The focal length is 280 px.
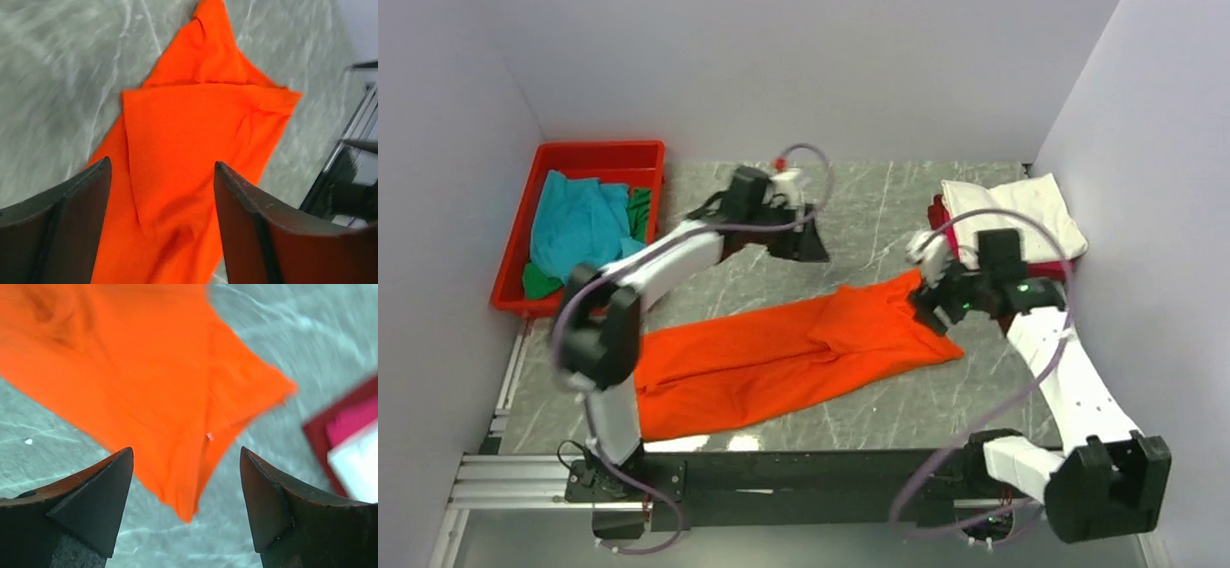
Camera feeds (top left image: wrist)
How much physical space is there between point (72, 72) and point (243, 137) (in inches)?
8.61

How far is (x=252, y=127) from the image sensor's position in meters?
0.374

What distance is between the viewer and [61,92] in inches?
9.72

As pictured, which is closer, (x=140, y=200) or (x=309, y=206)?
(x=140, y=200)

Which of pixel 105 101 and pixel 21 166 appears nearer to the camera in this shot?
pixel 21 166

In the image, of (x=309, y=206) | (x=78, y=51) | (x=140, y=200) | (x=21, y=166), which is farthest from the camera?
(x=309, y=206)

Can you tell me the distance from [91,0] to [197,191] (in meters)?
0.228

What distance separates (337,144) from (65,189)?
1.851 ft

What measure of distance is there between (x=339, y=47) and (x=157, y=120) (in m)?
0.441

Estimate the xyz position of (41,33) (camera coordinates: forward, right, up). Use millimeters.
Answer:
(234, -130, 95)

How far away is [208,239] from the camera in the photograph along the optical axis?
34.2cm

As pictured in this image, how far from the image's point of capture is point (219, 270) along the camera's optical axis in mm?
378

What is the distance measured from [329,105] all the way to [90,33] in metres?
0.450

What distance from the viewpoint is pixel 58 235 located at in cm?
8.1

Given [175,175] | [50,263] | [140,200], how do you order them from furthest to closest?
1. [175,175]
2. [140,200]
3. [50,263]

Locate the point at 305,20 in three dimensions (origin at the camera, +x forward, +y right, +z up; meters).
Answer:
(0.475, 0.196, 0.205)

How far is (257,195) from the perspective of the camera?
3.84 inches

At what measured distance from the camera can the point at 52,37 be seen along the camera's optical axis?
24.0 centimetres

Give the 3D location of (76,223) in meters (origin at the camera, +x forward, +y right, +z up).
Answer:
(0.095, -0.039, -0.028)

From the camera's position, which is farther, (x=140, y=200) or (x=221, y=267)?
(x=221, y=267)

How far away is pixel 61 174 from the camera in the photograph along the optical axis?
250 millimetres

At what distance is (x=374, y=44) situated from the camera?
581mm

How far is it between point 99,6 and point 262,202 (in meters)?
0.254
